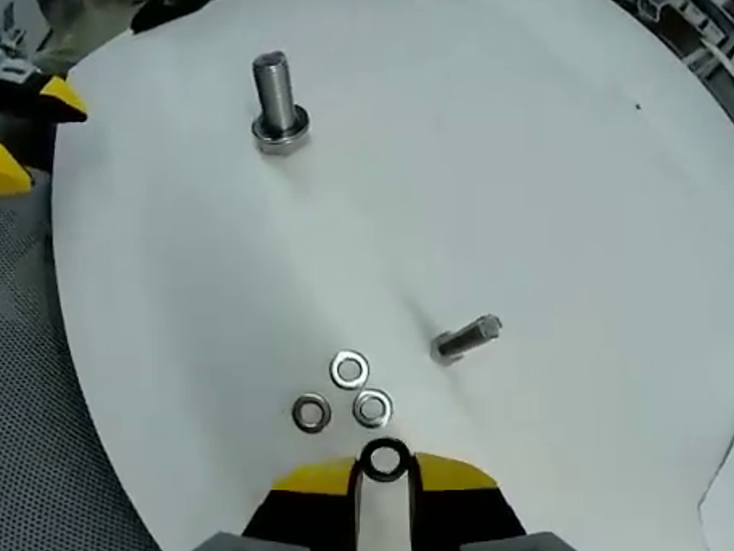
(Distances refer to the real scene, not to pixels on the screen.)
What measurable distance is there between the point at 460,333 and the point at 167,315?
0.510ft

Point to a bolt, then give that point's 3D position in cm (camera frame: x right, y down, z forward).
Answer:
(466, 339), at (4.0, 2.5, 13.0)

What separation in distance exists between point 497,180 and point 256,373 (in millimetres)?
189

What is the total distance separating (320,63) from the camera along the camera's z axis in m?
0.25

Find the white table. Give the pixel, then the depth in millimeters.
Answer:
(558,166), 221 millimeters

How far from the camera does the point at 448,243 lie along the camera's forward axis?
0.19 m

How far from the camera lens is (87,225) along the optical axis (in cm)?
18.7

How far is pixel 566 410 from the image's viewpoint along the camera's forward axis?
16.0 cm

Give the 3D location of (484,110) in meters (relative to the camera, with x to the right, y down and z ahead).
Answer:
(0.091, -0.133, 0.235)

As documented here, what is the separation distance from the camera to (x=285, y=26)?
0.27 metres

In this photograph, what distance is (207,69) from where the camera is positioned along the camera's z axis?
24.5 cm

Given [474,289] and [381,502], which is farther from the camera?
[474,289]

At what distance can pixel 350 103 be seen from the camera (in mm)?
228

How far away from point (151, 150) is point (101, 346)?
0.15 metres

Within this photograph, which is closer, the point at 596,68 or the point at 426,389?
the point at 426,389

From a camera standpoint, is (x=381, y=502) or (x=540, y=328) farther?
(x=540, y=328)

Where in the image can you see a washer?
(384, 460)

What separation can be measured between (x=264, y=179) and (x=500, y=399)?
188 millimetres

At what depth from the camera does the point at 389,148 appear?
0.699 feet

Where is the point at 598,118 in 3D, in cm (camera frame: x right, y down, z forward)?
(22.6, -16.3, 25.4)
